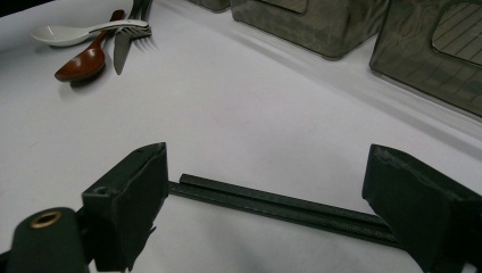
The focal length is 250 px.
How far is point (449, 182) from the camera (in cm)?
6.6
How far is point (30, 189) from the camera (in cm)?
16.6
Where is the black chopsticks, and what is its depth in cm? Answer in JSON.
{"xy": [284, 205], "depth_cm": 13.2}
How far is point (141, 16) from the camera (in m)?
0.33
